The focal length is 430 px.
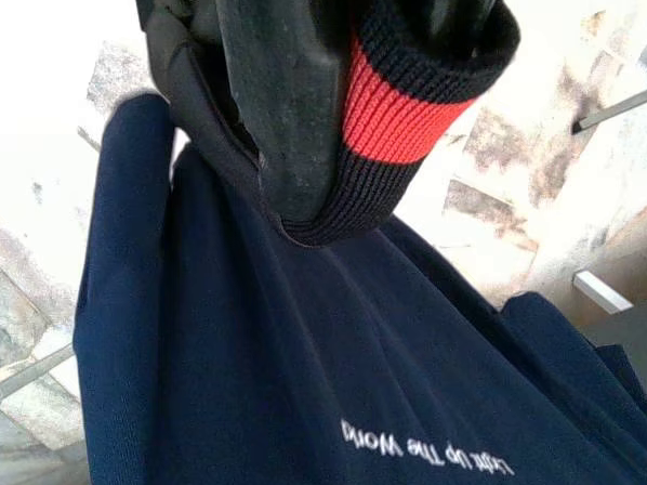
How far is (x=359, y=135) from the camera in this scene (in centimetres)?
6.1

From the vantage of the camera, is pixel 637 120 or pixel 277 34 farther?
pixel 637 120

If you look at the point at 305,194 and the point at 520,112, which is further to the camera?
the point at 520,112

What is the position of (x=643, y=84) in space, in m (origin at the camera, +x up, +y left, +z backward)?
(0.345, -0.701, -0.941)

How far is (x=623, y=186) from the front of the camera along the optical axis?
108.4cm

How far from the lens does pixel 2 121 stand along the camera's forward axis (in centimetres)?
64.7

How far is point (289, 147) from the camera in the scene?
0.064 meters

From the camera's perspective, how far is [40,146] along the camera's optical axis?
0.679 meters

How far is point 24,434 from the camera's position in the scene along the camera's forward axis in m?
0.975

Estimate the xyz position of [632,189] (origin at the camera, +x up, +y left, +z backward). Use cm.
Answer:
(13.5, -79.1, -109.7)

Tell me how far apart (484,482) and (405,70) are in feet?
0.757

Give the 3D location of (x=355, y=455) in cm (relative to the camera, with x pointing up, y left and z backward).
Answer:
(-9.0, -1.4, -18.1)

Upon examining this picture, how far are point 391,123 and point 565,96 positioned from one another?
1.022 metres

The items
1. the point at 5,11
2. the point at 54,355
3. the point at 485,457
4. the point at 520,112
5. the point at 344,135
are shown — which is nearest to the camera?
the point at 344,135

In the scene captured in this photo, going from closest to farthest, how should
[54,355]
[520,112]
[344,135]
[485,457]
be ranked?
[344,135] < [485,457] < [54,355] < [520,112]

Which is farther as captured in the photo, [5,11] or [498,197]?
[498,197]

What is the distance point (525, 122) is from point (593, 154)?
0.228 m

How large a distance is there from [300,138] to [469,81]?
2.6cm

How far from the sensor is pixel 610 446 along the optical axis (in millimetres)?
283

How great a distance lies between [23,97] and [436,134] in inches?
30.12

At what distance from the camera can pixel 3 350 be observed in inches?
33.42

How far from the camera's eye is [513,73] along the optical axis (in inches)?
33.26
